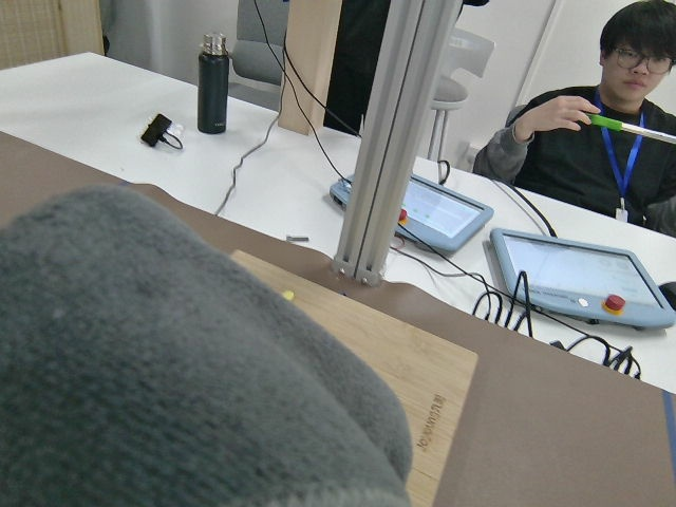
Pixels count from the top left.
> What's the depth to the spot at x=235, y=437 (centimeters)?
7.5
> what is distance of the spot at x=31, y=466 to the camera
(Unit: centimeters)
7.2
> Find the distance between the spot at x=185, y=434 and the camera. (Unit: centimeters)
7.4
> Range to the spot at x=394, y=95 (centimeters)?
51.4
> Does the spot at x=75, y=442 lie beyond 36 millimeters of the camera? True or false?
True.
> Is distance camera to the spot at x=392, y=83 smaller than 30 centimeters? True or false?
False.
